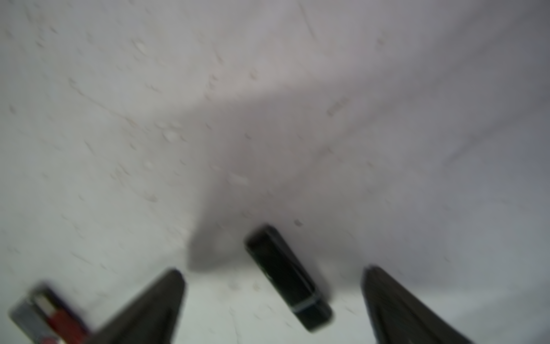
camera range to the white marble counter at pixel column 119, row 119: 8.9 centimeters.
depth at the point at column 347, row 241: 9.6 centimeters.
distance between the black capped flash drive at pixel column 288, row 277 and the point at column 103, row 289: 10.8 centimeters.
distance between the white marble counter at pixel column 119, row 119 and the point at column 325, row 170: 9.8 centimeters.
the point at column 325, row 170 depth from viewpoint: 8.9 centimeters.
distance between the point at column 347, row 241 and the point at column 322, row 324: 4.2 centimeters.
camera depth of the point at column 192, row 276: 10.5 centimeters.
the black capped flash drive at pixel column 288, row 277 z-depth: 9.2 centimeters.
